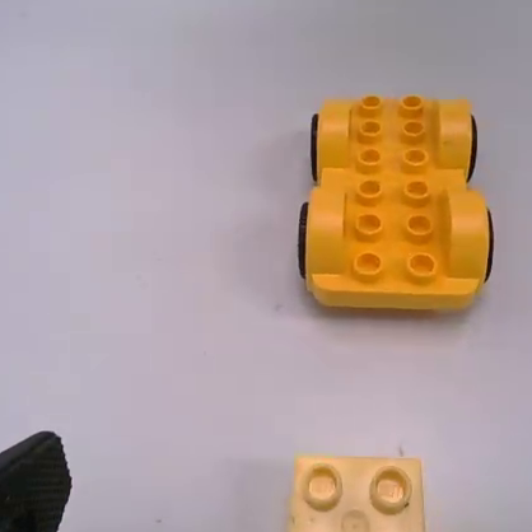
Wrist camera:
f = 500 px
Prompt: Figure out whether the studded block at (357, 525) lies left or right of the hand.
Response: Right.

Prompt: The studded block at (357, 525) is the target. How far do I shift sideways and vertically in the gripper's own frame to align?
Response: Right by 0.011 m, down by 0.027 m.

